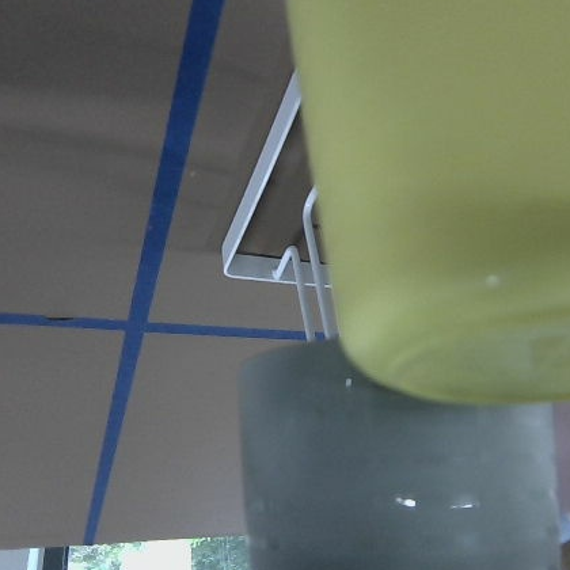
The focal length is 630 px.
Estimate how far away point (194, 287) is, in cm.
31.9
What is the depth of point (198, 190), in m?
0.267
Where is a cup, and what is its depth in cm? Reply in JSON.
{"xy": [379, 487], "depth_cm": 10.6}
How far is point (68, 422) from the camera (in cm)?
41.0
